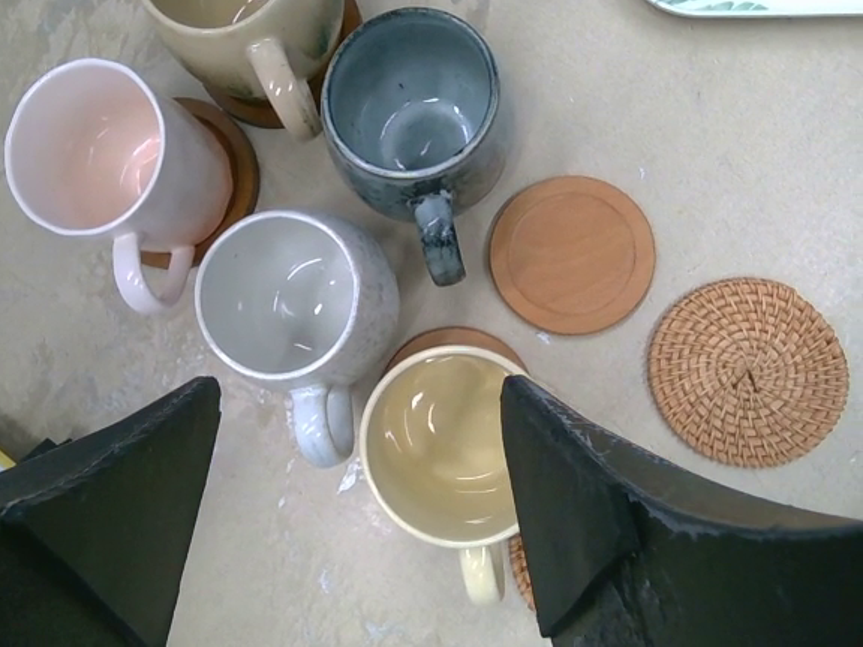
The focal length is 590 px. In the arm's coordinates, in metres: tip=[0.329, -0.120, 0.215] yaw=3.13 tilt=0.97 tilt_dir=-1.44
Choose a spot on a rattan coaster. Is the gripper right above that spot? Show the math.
Rattan coaster: pixel (748, 363)
Where the gripper would land: (416, 380)
Error right in the picture ≈ 0.165 m
Error up in the picture ≈ 0.008 m
Picture right, in the arm's axes = (cos(yaw), sin(yaw)) = (cos(3.13), sin(3.13)) = (-1.000, 0.012)
Picture up, in the arm's axes = (-sin(yaw), cos(yaw)) = (-0.012, -1.000)
Move = error right × picture right + error up × picture up = 0.165 × (-1.000, 0.012) + 0.008 × (-0.012, -1.000) = (-0.165, -0.006) m
New position = tip + move = (0.329, -0.120) + (-0.165, -0.006) = (0.164, -0.126) m
Distance to move = √((-0.165)² + (-0.006)²) = 0.165 m
Lined up (within 0.02 m)? 0.165 ≥ 0.02, so no
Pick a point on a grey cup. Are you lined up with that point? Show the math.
Grey cup: pixel (411, 86)
Where the gripper would land: (416, 380)
Error right in the picture ≈ -0.011 m
Error up in the picture ≈ 0.163 m
Picture right, in the arm's axes = (cos(yaw), sin(yaw)) = (cos(3.13), sin(3.13)) = (-1.000, 0.012)
Picture up, in the arm's axes = (-sin(yaw), cos(yaw)) = (-0.012, -1.000)
Move = error right × picture right + error up × picture up = -0.011 × (-1.000, 0.012) + 0.163 × (-0.012, -1.000) = (0.009, -0.163) m
New position = tip + move = (0.329, -0.120) + (0.009, -0.163) = (0.338, -0.283) m
Distance to move = √(0.009² + (-0.163)²) = 0.163 m
Lined up (within 0.02 m)? 0.163 ≥ 0.02, so no
